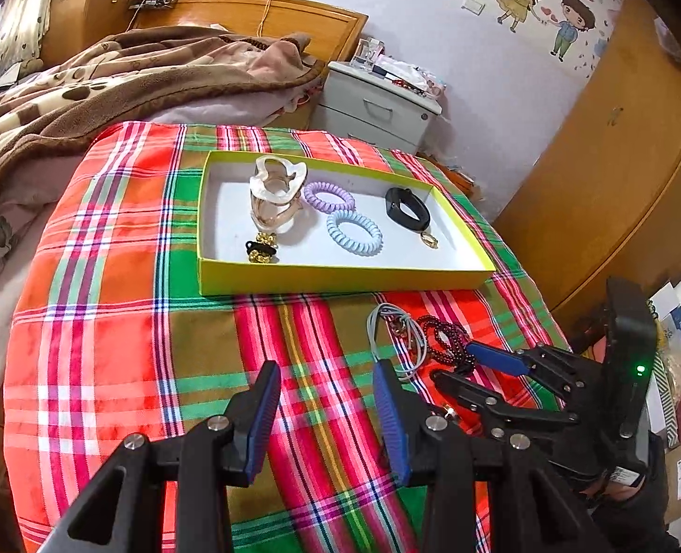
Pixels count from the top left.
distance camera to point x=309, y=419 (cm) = 15.0
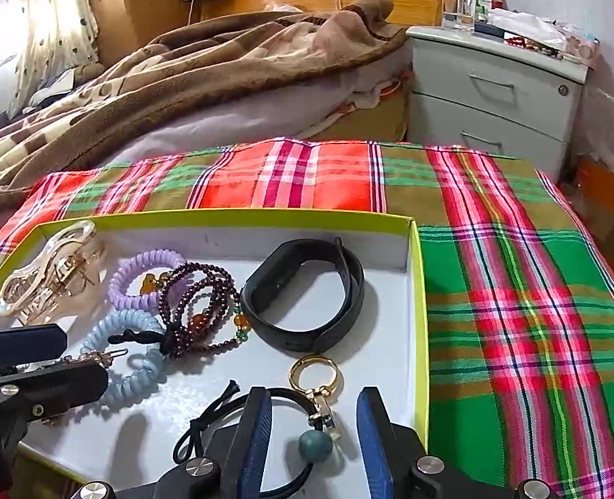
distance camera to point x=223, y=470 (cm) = 7.2
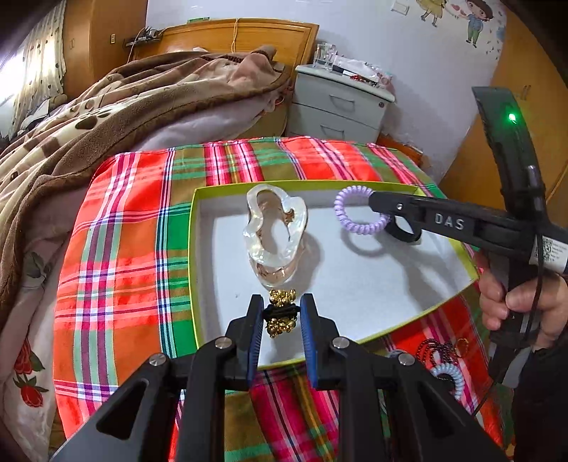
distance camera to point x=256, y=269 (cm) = 16.2
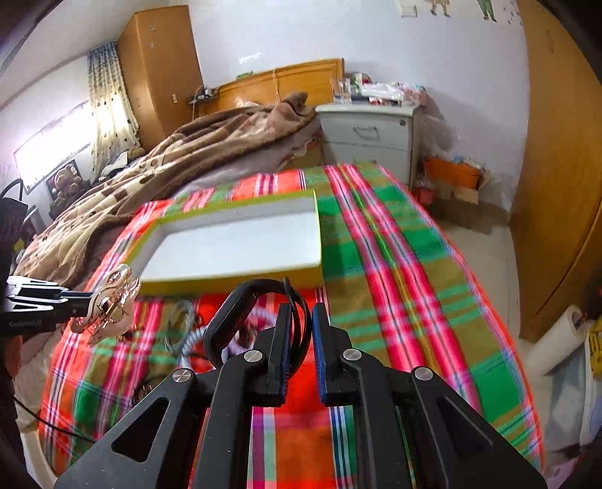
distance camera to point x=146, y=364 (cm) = 18.0
